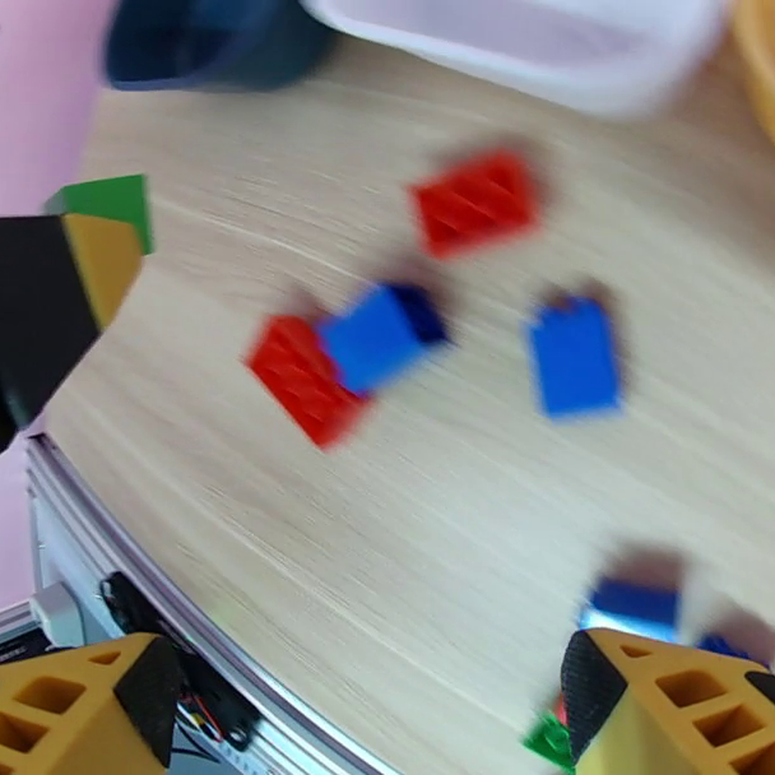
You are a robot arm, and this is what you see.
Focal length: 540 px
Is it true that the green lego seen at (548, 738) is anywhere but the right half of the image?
no

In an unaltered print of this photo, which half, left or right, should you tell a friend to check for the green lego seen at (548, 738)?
right

